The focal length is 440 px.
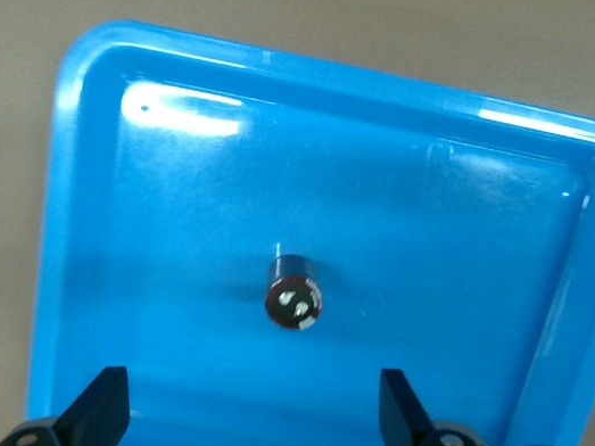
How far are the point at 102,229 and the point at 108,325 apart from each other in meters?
0.064

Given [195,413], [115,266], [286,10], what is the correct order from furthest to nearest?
[195,413], [115,266], [286,10]

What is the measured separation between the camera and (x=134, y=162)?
0.257 metres

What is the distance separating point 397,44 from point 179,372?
0.792 feet

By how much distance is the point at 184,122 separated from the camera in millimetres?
254

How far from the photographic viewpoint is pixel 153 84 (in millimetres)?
249

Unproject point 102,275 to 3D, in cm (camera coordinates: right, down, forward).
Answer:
(-12.1, 3.3, 26.8)

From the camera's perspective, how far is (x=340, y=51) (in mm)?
251

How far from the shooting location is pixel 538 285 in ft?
0.923

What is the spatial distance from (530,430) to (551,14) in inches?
9.96

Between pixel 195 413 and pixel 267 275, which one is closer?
pixel 267 275

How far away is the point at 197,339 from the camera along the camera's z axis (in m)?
0.279

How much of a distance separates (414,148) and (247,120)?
9.9 centimetres

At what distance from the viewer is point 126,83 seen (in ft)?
0.806

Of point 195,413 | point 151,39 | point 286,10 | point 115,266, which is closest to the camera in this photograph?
point 151,39

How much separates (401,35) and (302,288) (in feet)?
0.499

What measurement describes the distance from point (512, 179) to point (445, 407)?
0.508 feet

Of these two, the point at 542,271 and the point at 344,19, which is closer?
the point at 344,19

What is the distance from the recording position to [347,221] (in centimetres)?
26.9

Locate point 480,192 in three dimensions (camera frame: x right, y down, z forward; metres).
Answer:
(0.110, -0.018, 0.269)

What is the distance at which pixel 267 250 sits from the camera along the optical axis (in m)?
0.271

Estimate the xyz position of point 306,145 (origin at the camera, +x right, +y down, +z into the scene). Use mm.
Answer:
(5, -46, 260)

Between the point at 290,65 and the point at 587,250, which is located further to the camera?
the point at 587,250
